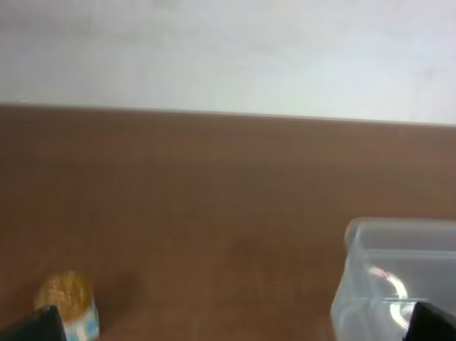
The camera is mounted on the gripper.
Q1. Tell me the sideways offset of the gold lid near column 65, row 293 relative to the end effector. (in cm) Answer in JSON. Positive means right.
A1. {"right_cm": -12.8}

